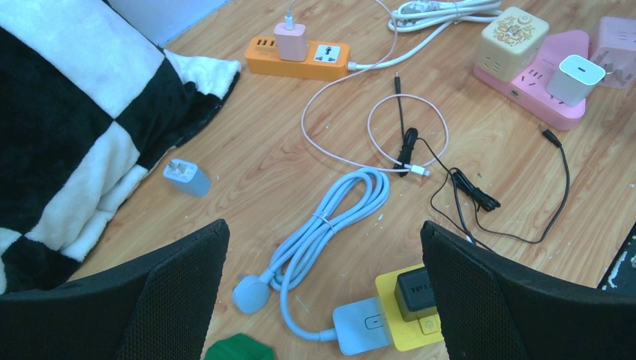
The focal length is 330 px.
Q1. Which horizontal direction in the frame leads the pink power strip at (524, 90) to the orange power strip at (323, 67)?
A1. Left

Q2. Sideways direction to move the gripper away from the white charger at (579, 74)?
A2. Left

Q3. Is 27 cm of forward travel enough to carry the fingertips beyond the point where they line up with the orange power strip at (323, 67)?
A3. No

